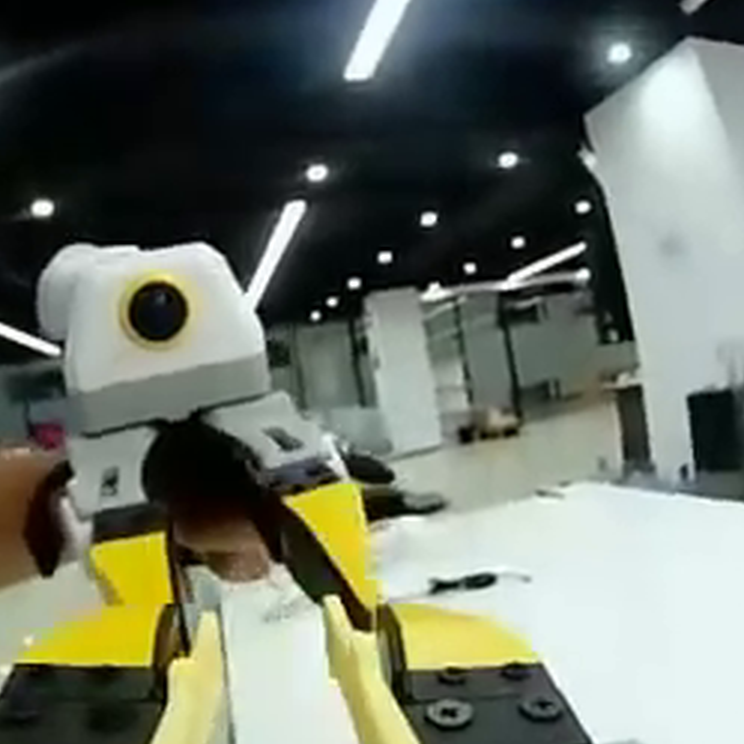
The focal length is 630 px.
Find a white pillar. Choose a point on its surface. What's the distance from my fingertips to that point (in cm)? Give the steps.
Where the fingertips would meet: pixel (332, 587), depth ≈ 12.8 cm
White pillar: pixel (395, 318), depth ≈ 565.9 cm
Ahead = object depth − fingertip depth = 565.9 − 12.8 = 553.1 cm
Right of the fingertips ≈ 103.6 cm
Down from the fingertips ≈ -15.8 cm
Distance = √(ahead² + right² + down²) = √(553.1² + 103.6² + (-15.8)²) = 562.9 cm
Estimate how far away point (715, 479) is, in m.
2.32
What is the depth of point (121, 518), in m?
0.18
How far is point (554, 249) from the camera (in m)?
4.83
